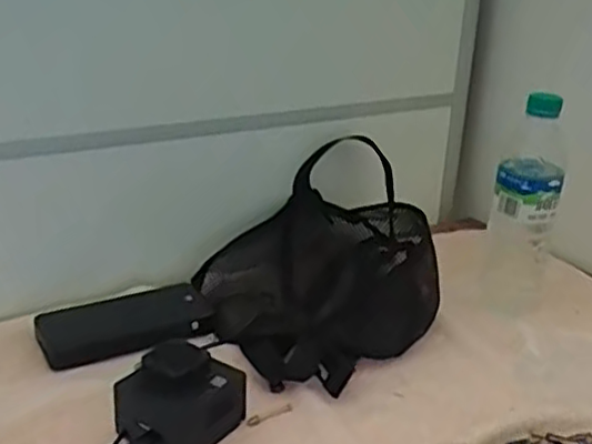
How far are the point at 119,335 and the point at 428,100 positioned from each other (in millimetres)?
483

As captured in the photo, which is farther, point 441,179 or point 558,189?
point 441,179

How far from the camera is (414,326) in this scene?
2.201ft

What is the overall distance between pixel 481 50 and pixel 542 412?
50.5 centimetres

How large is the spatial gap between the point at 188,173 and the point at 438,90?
0.339 meters

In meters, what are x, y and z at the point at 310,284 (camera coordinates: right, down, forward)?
(0.016, 0.068, 0.788)

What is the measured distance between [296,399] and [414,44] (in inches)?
18.04

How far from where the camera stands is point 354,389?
61.7cm

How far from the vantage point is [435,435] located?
0.555m

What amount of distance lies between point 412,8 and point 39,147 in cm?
44.6

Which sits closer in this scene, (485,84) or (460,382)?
(460,382)

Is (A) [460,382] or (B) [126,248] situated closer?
(A) [460,382]

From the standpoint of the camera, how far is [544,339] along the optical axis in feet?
2.220

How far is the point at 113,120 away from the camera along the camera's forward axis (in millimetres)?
639

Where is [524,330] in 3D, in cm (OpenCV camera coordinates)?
(21.8, 10.3, 69.1)

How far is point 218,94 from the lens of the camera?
2.261ft

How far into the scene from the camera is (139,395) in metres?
0.544

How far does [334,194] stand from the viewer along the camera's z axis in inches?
32.86

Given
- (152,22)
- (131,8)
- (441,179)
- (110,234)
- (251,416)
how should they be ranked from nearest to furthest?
(131,8) → (152,22) → (251,416) → (110,234) → (441,179)

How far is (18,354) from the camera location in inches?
25.72

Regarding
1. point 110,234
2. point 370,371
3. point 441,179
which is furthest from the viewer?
point 441,179

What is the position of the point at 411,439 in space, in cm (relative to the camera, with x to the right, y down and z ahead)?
(8.8, 16.5, 55.2)

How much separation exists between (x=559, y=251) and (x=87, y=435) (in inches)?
19.31
